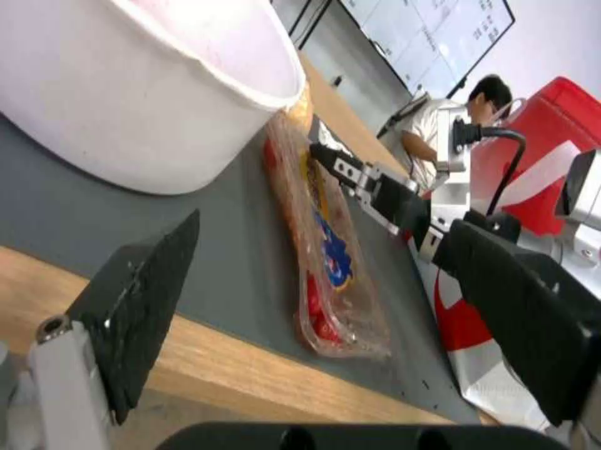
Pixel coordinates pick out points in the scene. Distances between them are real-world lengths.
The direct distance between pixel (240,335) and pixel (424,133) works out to 2.076m.
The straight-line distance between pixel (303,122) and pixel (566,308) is 0.348m.
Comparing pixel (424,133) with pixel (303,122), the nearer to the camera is pixel (303,122).
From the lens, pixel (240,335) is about 0.203m away.
